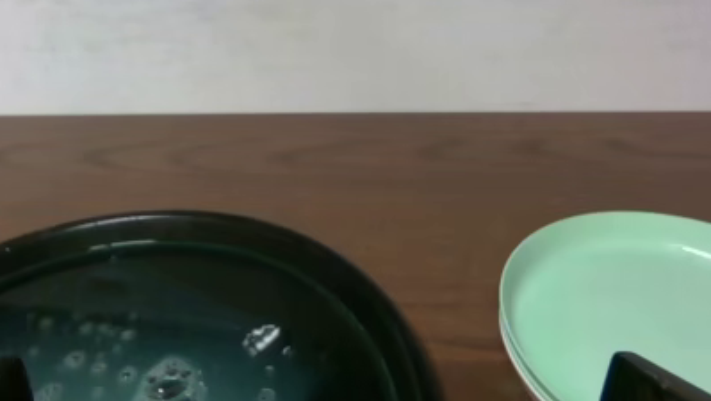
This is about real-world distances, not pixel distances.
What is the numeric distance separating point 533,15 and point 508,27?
24mm

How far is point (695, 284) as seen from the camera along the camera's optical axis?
0.354 metres

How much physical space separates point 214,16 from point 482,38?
0.882 feet

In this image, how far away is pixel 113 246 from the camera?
1.331 feet

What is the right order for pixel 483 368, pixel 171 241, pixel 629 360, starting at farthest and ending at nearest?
pixel 171 241, pixel 483 368, pixel 629 360

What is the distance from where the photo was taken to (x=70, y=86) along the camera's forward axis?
0.631 m

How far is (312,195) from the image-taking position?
48.0 cm

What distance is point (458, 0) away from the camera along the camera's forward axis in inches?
21.95

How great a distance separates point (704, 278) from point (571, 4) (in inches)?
11.86

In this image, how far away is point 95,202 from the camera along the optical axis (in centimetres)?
48.0

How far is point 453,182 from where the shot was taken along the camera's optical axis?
19.32 inches

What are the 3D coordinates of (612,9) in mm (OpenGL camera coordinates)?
(237, 178, -554)

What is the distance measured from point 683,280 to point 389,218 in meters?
0.193

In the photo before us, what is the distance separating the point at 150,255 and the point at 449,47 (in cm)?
35.4

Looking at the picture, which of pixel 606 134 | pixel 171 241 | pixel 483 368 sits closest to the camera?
pixel 483 368

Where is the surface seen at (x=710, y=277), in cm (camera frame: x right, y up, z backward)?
(20.8, -4.5, -35.8)

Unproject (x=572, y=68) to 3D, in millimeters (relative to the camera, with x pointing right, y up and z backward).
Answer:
(212, 130, -584)

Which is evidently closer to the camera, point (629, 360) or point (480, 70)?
point (629, 360)

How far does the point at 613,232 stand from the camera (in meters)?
0.377

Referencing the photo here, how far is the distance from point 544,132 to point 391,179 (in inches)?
6.65

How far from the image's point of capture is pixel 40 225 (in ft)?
1.482

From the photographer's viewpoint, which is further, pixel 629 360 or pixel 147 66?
pixel 147 66
